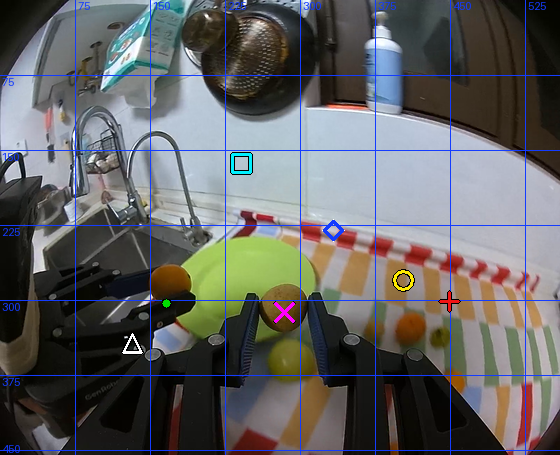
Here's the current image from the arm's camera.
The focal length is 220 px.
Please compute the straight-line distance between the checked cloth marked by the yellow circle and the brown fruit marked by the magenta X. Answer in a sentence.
Between the checked cloth marked by the yellow circle and the brown fruit marked by the magenta X, the distance is 28.8 cm.
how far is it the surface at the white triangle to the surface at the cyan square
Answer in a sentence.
Between the surface at the white triangle and the surface at the cyan square, the distance is 39.9 cm.
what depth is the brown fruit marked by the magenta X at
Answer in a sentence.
From the viewpoint of this photo, the brown fruit marked by the magenta X is 11.1 cm away.
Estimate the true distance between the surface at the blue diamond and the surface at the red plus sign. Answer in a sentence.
The surface at the blue diamond and the surface at the red plus sign sit about 24.6 cm from each other.
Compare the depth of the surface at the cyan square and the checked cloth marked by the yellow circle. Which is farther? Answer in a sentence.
Checking the surface at the cyan square against the checked cloth marked by the yellow circle, the farther from the camera turns out to be the surface at the cyan square.
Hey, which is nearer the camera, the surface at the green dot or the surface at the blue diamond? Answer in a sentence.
Of the surface at the green dot and the surface at the blue diamond, the one in front from the camera's view is the surface at the green dot.
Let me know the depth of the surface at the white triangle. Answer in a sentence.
From the lens, the surface at the white triangle is about 8.6 cm away.
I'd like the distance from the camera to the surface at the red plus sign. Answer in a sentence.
Along the camera's viewing axis, the surface at the red plus sign is 26.6 cm out.
